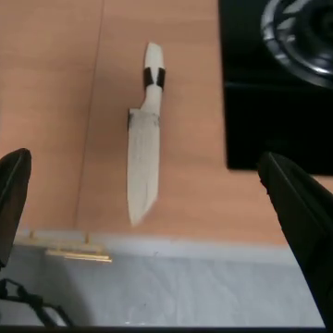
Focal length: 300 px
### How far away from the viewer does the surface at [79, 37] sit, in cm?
That's 48.4cm.

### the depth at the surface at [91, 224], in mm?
Approximately 381mm.

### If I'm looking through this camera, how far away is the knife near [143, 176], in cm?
40.2cm or so.

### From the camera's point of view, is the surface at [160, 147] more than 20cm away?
yes

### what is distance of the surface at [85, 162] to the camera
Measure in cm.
The depth is 40.8cm.

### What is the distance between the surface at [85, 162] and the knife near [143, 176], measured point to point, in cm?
Somewhere around 8.3cm.

